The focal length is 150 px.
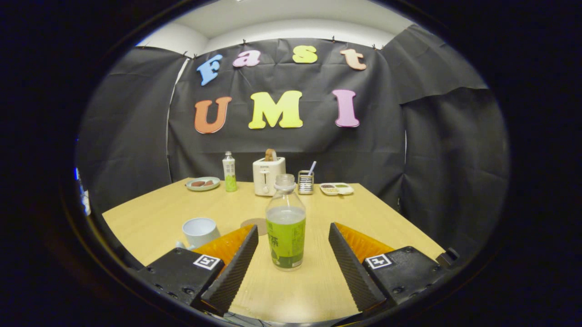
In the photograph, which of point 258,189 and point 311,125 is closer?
point 258,189

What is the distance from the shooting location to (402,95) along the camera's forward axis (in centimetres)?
70.6

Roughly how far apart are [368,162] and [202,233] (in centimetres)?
93.8

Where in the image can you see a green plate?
(203,184)

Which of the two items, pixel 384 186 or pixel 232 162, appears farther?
pixel 384 186

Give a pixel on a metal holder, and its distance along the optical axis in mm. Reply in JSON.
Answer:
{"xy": [306, 181], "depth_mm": 659}

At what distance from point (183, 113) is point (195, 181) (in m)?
0.670

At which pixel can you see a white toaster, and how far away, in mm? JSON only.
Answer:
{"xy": [268, 175], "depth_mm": 583}

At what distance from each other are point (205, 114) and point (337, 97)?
91.0 centimetres

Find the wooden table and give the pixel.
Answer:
(150, 217)

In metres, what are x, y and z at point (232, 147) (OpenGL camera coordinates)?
(-0.398, 0.140, -0.861)

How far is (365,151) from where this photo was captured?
85.7 cm

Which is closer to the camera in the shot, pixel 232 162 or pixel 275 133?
pixel 232 162

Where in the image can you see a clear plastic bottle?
[285,224]

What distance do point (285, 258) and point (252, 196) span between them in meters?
0.457

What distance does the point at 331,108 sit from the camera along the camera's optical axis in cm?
82.4

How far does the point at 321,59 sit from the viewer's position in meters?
0.772

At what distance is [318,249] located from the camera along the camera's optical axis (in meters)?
0.277

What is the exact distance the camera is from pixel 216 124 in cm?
84.2

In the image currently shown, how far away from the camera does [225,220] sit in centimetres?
37.6

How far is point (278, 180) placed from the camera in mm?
180

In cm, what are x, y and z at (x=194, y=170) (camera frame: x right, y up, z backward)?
(-71.3, -3.5, -86.4)

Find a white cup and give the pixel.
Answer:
(199, 232)
